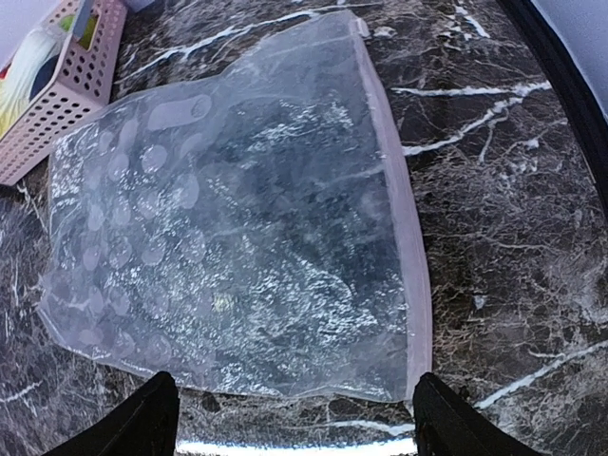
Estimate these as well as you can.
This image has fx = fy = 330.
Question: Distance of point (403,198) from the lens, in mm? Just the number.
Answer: 181

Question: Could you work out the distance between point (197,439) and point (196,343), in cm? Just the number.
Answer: 8.0

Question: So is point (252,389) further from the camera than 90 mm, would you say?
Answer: Yes.

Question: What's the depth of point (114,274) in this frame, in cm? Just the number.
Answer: 25.7

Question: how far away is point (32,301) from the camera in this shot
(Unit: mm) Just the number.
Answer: 312

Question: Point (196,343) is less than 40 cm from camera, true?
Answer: Yes.

